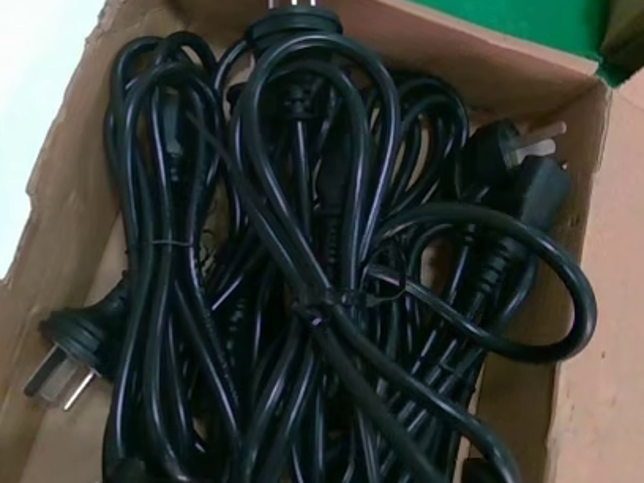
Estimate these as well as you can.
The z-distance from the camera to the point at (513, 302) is 25.3 centimetres.
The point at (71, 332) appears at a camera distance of 21.6 centimetres.
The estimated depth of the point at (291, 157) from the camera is 22.5 centimetres.
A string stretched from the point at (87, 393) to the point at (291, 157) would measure 12.5 centimetres.
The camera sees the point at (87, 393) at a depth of 24.2 centimetres.
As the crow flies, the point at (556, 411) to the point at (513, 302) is 4.3 centimetres.
